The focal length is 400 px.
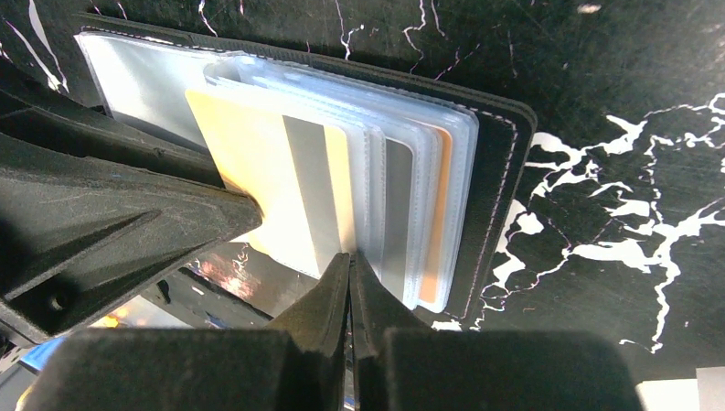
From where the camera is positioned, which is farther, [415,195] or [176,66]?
[176,66]

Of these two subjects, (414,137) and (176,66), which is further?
(176,66)

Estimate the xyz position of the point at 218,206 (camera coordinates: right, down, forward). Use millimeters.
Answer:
(-51, 0, 138)

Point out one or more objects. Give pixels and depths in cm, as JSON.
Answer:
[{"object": "grey-faced card", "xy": [397, 204], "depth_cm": 11.4}, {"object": "orange-tan card", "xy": [250, 158], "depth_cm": 12.9}]

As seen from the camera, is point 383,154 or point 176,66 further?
point 176,66

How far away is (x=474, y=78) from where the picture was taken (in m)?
0.09

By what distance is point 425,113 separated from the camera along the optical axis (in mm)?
93

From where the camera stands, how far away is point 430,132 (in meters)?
0.09

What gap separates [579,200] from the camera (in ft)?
0.34

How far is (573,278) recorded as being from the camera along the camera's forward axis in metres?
0.12

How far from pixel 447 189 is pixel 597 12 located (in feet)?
0.16

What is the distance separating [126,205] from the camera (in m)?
0.13

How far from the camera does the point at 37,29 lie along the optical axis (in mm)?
161

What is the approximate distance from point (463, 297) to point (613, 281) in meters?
0.05

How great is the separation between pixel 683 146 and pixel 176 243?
0.15 metres

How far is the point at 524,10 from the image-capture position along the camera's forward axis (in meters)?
0.08

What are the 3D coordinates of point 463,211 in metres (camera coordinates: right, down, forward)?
(0.029, 0.002, 0.116)

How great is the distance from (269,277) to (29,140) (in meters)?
0.14
